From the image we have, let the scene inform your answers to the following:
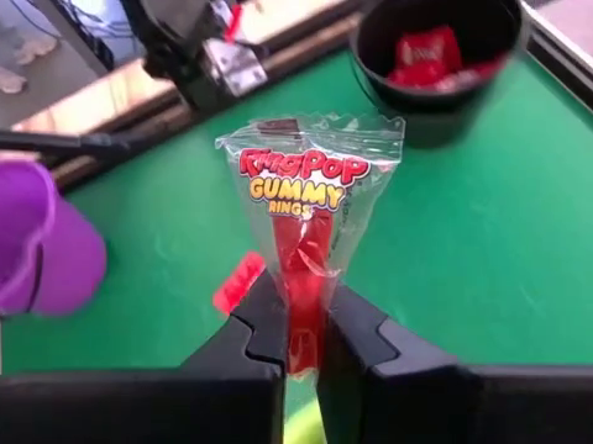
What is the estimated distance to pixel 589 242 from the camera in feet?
1.243

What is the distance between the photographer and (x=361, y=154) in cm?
8.8

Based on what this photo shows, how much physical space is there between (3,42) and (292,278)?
264.3cm

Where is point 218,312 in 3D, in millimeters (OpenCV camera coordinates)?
(-84, 97, 424)

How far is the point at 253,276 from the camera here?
16.47 inches

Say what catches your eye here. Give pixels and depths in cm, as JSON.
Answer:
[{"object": "candy packet", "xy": [309, 204], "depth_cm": 8.4}]

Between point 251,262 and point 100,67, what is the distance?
56.34 inches

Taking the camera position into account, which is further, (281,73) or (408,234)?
(281,73)

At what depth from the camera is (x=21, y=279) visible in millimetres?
334

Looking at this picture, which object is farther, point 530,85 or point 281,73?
point 281,73

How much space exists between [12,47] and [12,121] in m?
0.426

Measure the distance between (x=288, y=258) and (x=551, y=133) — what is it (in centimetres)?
44.4

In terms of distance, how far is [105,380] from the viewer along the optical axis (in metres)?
0.034

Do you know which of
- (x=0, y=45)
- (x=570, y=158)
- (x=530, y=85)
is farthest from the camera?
(x=0, y=45)

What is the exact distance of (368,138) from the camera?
0.091 meters

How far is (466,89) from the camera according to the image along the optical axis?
0.342 metres

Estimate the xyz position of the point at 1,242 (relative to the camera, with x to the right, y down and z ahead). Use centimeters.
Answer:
(-34.8, 2.4, 44.6)

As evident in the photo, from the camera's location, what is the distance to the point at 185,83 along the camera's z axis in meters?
0.478
